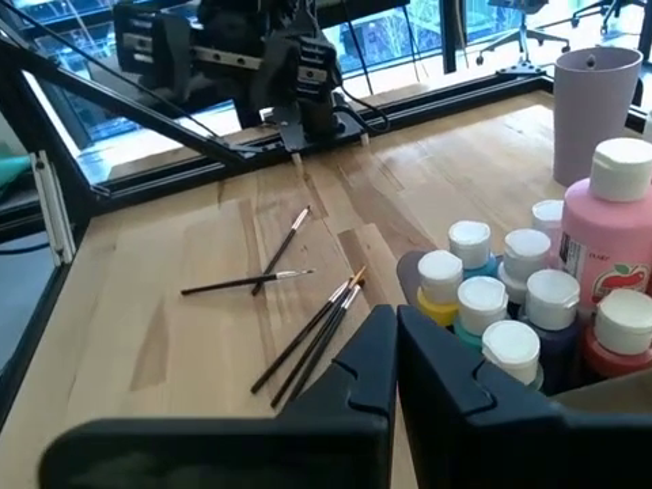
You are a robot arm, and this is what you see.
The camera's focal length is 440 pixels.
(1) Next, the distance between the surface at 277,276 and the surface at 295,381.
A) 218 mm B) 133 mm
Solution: B
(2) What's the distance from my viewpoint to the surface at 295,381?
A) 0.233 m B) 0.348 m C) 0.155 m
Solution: B
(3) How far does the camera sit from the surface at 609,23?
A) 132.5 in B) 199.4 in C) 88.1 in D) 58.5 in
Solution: A
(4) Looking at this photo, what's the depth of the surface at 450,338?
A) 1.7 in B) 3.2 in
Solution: B
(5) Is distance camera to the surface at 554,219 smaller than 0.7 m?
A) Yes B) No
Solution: A
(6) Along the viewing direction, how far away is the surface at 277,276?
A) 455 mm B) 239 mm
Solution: A
